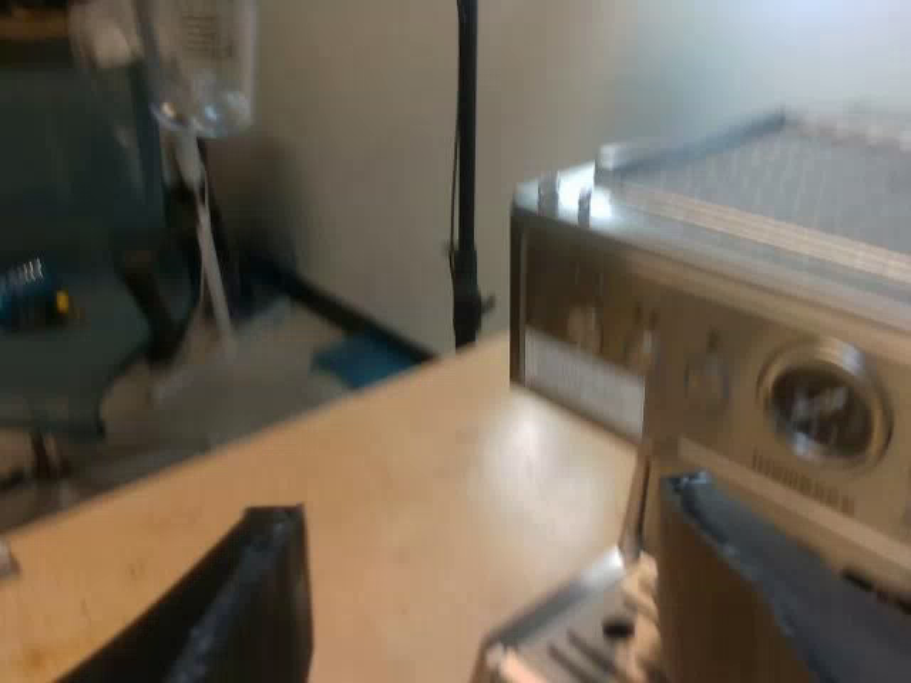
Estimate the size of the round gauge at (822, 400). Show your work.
Real span ≈ 4.3 cm
Endpoints: (796, 348), (855, 465)
Span in pixels = √((855 - 796)² + (465 - 348)²) = 131 px
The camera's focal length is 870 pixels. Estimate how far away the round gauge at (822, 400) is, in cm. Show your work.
Depth = focal length · real span / span in pixels = 870 · 4.3 / 131 = 28.6 cm
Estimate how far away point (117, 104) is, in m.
1.438
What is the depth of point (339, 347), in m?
2.410
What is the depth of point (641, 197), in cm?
36.5
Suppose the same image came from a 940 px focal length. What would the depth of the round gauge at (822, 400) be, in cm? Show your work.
Depth = focal length · real span / span in pixels = 940 · 4.3 / 131 = 30.9 cm
